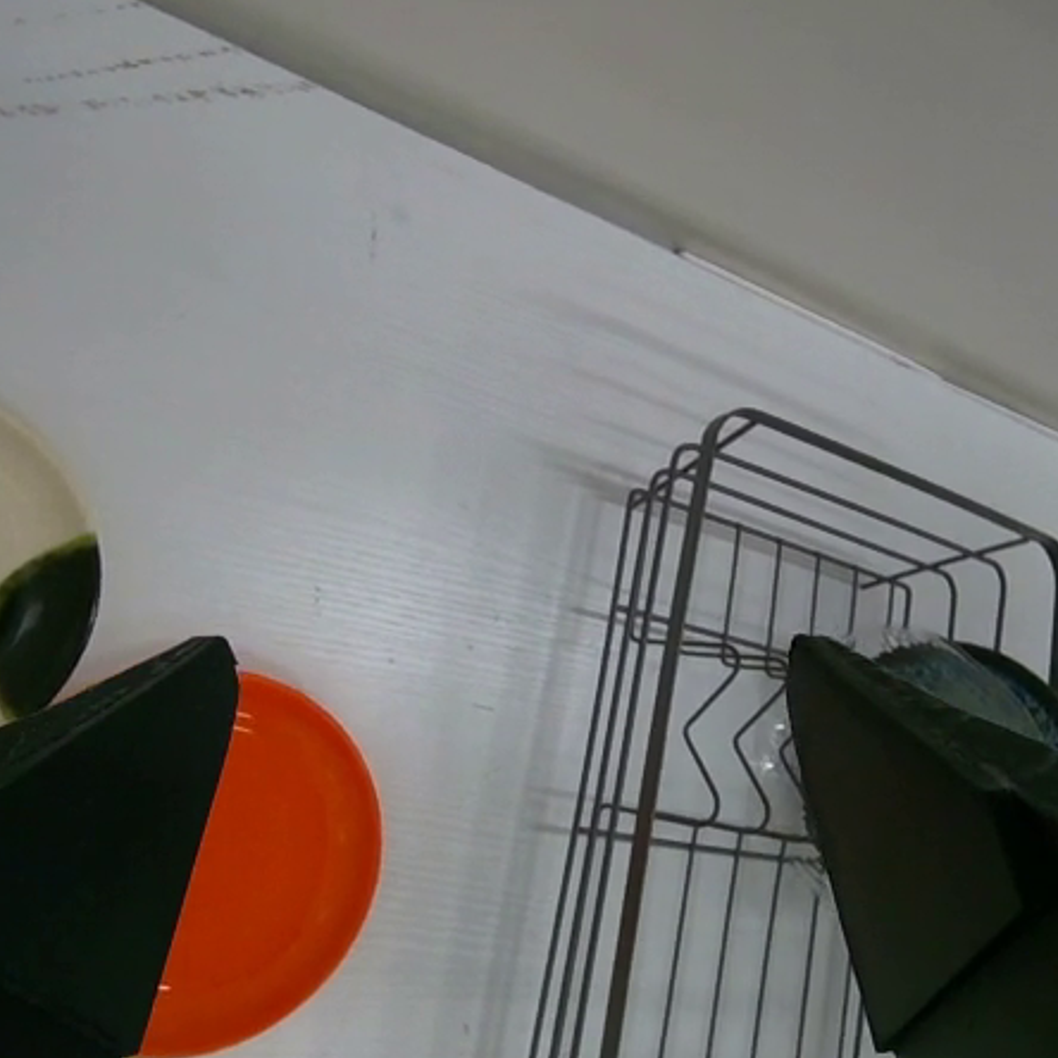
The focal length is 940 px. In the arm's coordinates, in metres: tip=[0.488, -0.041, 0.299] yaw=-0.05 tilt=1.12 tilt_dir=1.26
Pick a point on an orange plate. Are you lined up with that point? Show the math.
Orange plate: at (287, 868)
Where the gripper would land if it went straight down: (208, 689)
Error right in the picture ≈ 0.036 m
Error up in the picture ≈ -0.075 m
Picture right, in the arm's axes = (cos(yaw), sin(yaw)) = (cos(-0.05), sin(-0.05)) = (0.999, -0.050)
Picture up, in the arm's axes = (-sin(yaw), cos(yaw)) = (0.050, 0.999)
Move = error right * picture right + error up * picture up = 0.036 * (0.999, -0.050) + (-0.075) * (0.050, 0.999) = (0.032, -0.077) m
New position = tip + move = (0.488, -0.041) + (0.032, -0.077) = (0.520, -0.118) m
Distance to move = sqrt(0.032^2 + (-0.077)^2) = 0.083 m
Lined up (within 0.02 m)? 0.083 >= 0.02, so no
